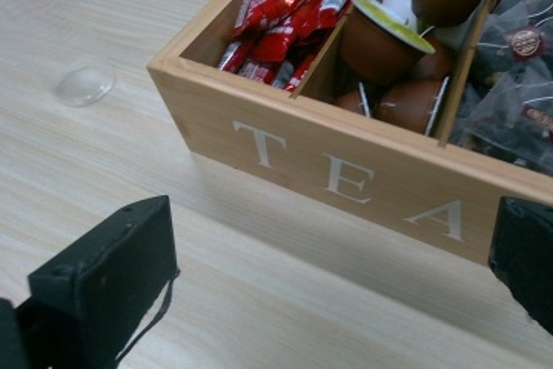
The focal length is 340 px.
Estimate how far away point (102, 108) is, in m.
0.258
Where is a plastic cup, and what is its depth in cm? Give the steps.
Location: (43, 39)
Opposite edges: (19, 67), (87, 25)
Apparent span = √((87 − 19)² + (67 − 25)²) = 80 px
Real span ≈ 6.9 cm
Depth = focal length × real span / apparent span = 340 × 6.9 / 80 = 29.3 cm
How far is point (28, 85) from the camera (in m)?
0.273
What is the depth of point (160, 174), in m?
0.227
